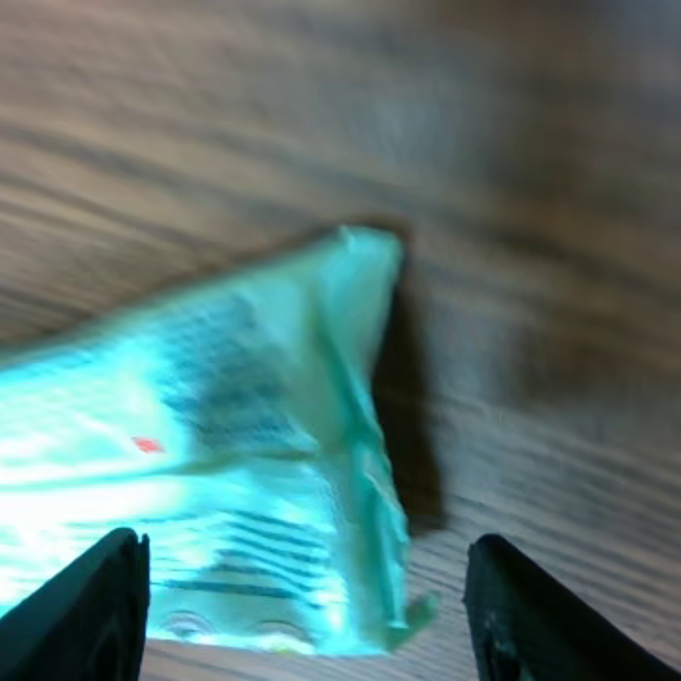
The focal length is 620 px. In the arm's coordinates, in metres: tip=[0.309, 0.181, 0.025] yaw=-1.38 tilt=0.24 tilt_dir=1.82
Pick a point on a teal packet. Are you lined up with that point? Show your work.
Teal packet: at (173, 424)
Spot straight below the gripper: (336, 490)
Offset right in the image ~ -0.032 m
Offset up in the image ~ 0.007 m
Image right, in the arm's axes = (cos(yaw), sin(yaw)) = (cos(-1.38), sin(-1.38)) = (0.190, -0.982)
Image up, in the arm's axes = (-sin(yaw), cos(yaw)) = (0.982, 0.190)
Move = offset right * image right + offset up * image up = -0.032 * (0.190, -0.982) + 0.007 * (0.982, 0.190) = (0.001, 0.033) m
New position = tip + move = (0.309, 0.181) + (0.001, 0.033) = (0.310, 0.214) m
Length of the move = sqrt(0.001**2 + 0.033**2) = 0.033 m
Lined up (within 0.02 m)? 0.033 >= 0.02, so no
